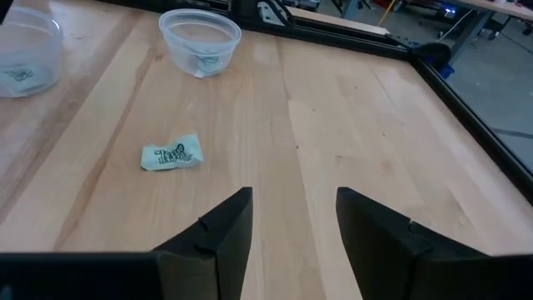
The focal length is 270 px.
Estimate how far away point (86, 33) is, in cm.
37.6
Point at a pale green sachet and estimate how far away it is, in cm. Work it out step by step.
Location: (180, 154)
Endpoints: (141, 157), (201, 149)
Apparent span = sqrt((201 - 141)^2 + (157 - 149)^2) = 61 px
Actual span: about 5.4 cm
Distance = focal length * actual span / apparent span = 270 * 5.4 / 61 = 23.9 cm
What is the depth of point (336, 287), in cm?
20.9
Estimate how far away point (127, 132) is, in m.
0.269
